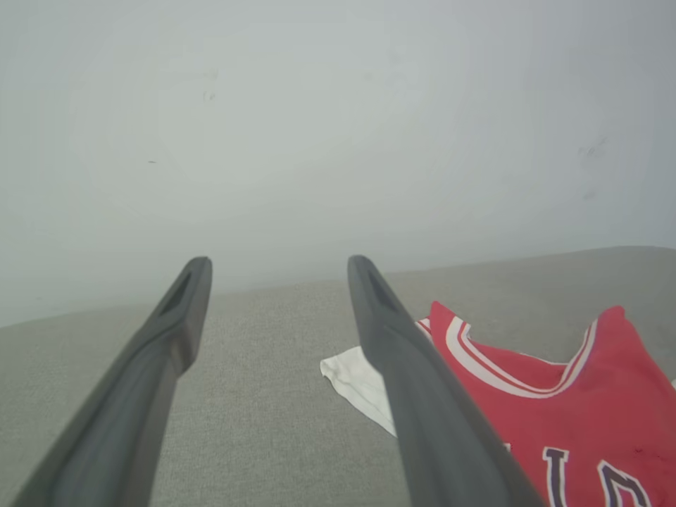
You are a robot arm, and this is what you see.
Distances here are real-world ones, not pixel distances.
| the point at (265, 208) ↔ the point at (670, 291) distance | 0.578 metres. |
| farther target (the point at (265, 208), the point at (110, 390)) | The point at (265, 208). |
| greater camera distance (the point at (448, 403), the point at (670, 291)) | The point at (670, 291). |
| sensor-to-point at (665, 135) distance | 0.747 metres. |
